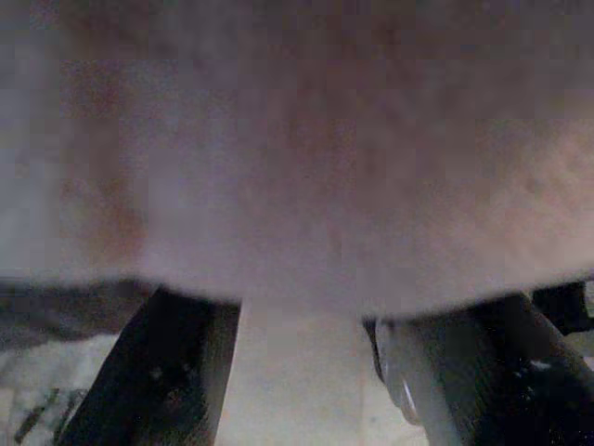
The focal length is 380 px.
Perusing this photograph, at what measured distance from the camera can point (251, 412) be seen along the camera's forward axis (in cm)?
64.0

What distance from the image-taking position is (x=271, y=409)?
2.091 ft

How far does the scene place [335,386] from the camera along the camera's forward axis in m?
0.626

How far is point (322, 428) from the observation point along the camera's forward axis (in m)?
0.633

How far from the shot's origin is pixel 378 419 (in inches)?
24.58

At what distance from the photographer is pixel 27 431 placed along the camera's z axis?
65.5 centimetres

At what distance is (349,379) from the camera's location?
62.3 centimetres

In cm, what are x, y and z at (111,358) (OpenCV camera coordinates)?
(-3.5, 2.5, 6.9)

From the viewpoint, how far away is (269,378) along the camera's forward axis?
2.071ft

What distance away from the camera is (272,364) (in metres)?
0.628
